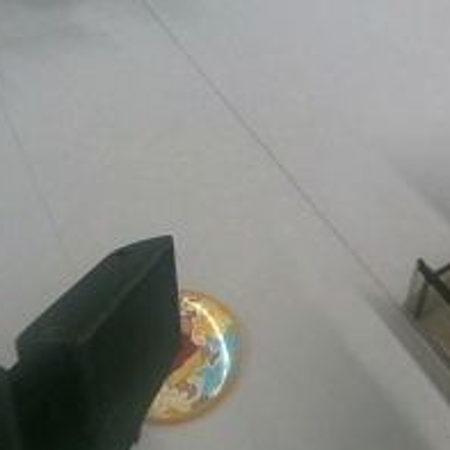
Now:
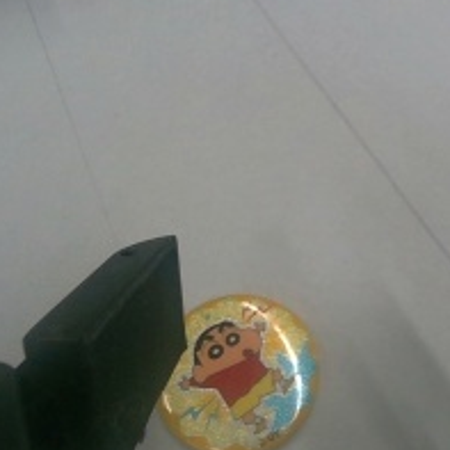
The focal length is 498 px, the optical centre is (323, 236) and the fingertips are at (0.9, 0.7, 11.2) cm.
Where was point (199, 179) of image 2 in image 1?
[139, 203]
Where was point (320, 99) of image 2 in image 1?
[243, 131]
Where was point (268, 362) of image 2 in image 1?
[198, 340]
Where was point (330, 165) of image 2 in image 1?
[251, 184]
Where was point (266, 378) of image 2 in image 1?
[196, 353]
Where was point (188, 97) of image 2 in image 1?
[129, 137]
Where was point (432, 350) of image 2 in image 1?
[338, 324]
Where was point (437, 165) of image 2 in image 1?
[341, 178]
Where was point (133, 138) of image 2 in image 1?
[81, 173]
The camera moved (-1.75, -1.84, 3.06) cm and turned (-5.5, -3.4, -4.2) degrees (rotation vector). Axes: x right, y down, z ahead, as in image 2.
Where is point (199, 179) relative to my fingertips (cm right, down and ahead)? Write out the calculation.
Same point in image 1: (139, 203)
Lens distortion: small
With the camera's turn undone = (139, 203) rotated by (5.5, 3.4, 4.2) degrees = (174, 143)
Parallax in y = 143 - 179 = -36 px
Pixels from centre = 143 - 236 = -93 px
Depth = (focal length * move down - pixels from centre * move ahead) / parallax = (498 * (-1.84) - (-93) * 3.06) / (-36) = (-916.32 - (-284.58)) / (-36) = -631.74 / (-36) = 17.5 cm
Right of the camera = (x - centre x) * depth / focal length = (199 - 323) * 17.5 / 498 = -4.4 cm
Down from the camera = (y - centre y) * depth / focal length = (179 - 236) * 17.5 / 498 = -2.0 cm
Offset = (right, down, depth) - fingertips = (-4.4, -2.0, 17.5) - (0.9, 0.7, 11.2) = (-5.3, -2.7, 6.3) cm
If I closed now, would that point be between the fingertips? no
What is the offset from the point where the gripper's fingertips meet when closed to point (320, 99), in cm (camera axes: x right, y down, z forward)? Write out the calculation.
Same point in image 1: (243, 131)
Lens distortion: small
With the camera's turn undone = (243, 131) rotated by (5.5, 3.4, 4.2) degrees = (281, 76)
Parallax in x = 281 - 320 = -39 px
Pixels from centre = 281 - 323 = -42 px
Depth = (focal length * move right - pixels from centre * move ahead) / parallax = (498 * (-1.75) - (-42) * 3.06) / (-39) = (-871.5 - (-128.52)) / (-39) = -742.98 / (-39) = 19.1 cm
Right of the camera = (x - centre x) * depth / focal length = (320 - 323) * 19.1 / 498 = -0.1 cm
Down from the camera = (y - centre y) * depth / focal length = (99 - 236) * 19.1 / 498 = -5.3 cm
Offset = (right, down, depth) - fingertips = (-0.1, -5.3, 19.1) - (0.9, 0.7, 11.2) = (-1.0, -6.0, 7.9) cm
If I closed now, would that point be between the fingertips? no
